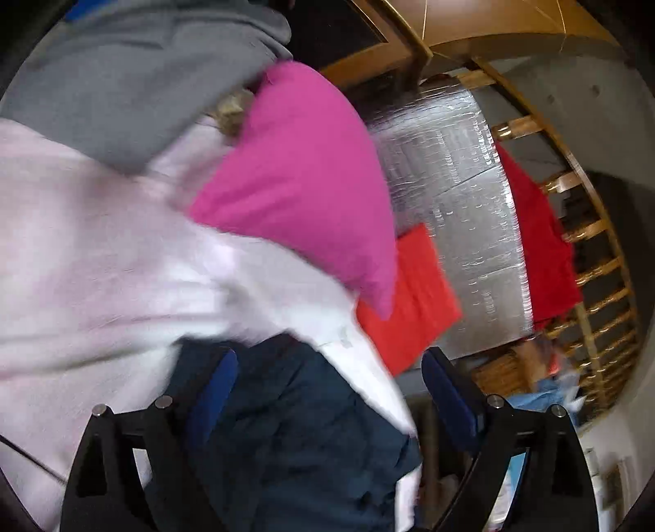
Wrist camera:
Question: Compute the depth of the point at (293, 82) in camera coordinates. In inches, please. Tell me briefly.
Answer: About 9.6 inches from the camera.

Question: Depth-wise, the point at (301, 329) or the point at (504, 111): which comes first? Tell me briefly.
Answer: The point at (301, 329) is nearer the lens.

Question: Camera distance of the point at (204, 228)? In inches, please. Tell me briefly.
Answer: 11.1 inches from the camera.

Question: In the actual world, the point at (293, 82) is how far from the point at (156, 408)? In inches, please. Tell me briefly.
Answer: 13.6 inches

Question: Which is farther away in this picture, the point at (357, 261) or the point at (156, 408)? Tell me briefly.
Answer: The point at (357, 261) is the more distant one.

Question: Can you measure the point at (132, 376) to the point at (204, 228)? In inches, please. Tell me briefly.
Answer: About 7.9 inches.

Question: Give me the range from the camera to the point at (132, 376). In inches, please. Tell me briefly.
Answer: Roughly 5.4 inches from the viewpoint.

